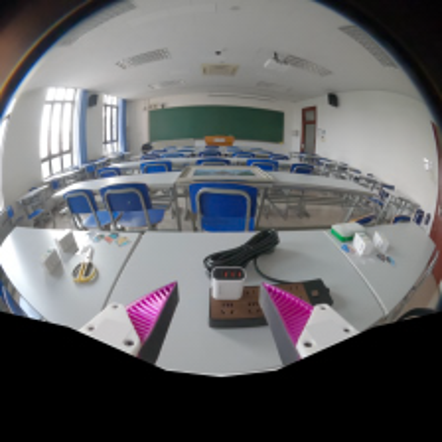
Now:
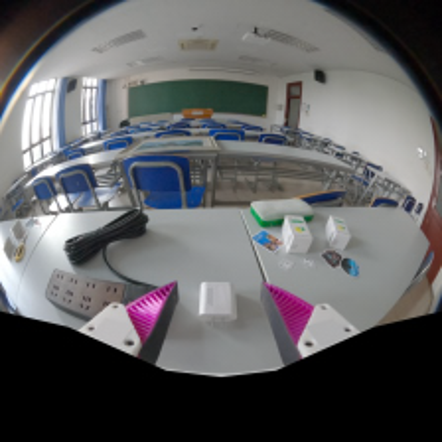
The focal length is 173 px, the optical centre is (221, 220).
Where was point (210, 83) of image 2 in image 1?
[229, 110]
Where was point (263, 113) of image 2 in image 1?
[280, 140]
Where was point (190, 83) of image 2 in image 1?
[210, 110]
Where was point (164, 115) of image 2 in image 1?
[187, 141]
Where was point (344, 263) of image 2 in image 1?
[387, 259]
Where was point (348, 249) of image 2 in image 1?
[387, 251]
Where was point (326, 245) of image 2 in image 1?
[376, 250]
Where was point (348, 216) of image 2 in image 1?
[381, 231]
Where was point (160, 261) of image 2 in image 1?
[299, 267]
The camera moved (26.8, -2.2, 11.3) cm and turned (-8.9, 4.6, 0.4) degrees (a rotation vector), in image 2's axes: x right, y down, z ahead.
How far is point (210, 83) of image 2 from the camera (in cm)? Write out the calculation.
In image 1: (229, 110)
Lens distortion: too large to triangulate
Depth ~ 501.7 cm
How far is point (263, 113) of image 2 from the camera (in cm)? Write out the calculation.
In image 1: (280, 140)
Lens distortion: too large to triangulate
Depth ~ 598.9 cm
